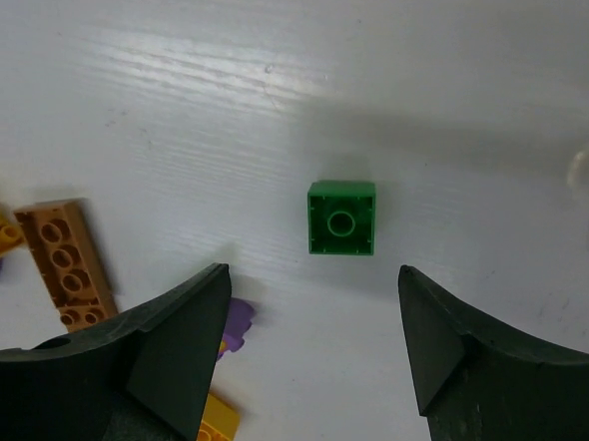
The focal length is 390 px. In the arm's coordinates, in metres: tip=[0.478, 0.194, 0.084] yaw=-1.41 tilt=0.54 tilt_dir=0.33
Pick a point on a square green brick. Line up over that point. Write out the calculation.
Square green brick: at (341, 217)
Spot straight below the gripper: (326, 230)
Gap right in the picture: about 0.007 m
Gap up in the picture: about 0.007 m
Picture right, in the arm's axes = (cos(yaw), sin(yaw)) = (cos(-1.41), sin(-1.41)) = (0.160, -0.987)
Picture up, in the arm's axes = (-sin(yaw), cos(yaw)) = (0.987, 0.160)
Move = gap right * picture right + gap up * picture up = 0.007 * (0.160, -0.987) + 0.007 * (0.987, 0.160) = (0.008, -0.006) m
Target = tip + move = (0.478, 0.194) + (0.008, -0.006) = (0.486, 0.188) m
Length of the move = sqrt(0.008^2 + (-0.006)^2) = 0.010 m
Lined up already (within 0.02 m)? 0.010 < 0.02, so yes
